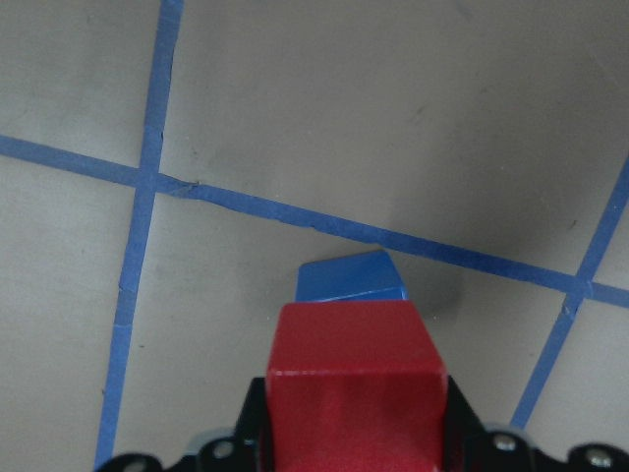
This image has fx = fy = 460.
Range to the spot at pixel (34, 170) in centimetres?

22.9 cm

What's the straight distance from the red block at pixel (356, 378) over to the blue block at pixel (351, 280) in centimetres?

8.8 cm

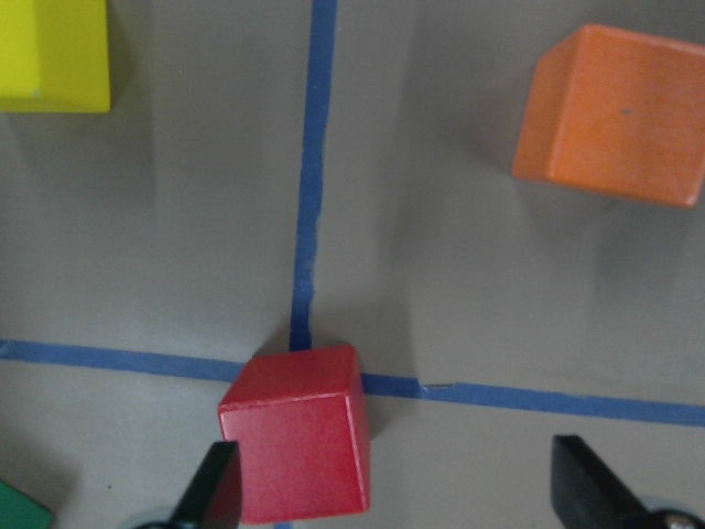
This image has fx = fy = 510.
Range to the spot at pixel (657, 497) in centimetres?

23.4 cm

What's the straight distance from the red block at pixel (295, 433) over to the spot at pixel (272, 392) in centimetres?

1.7 cm

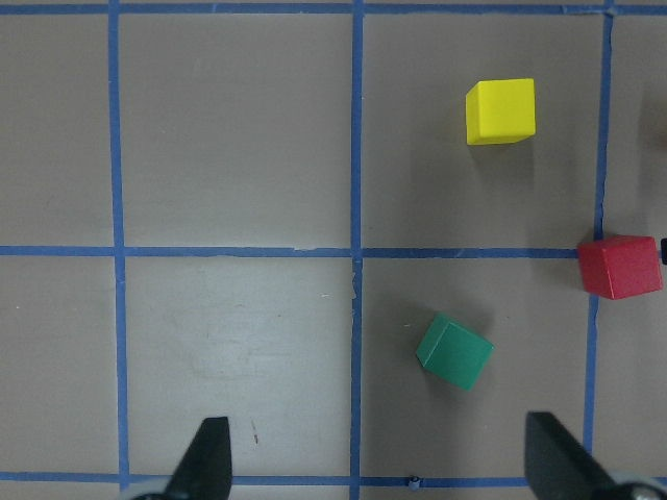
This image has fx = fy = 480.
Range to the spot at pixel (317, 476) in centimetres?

50.2 cm

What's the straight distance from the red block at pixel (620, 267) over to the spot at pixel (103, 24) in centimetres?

53.9 cm

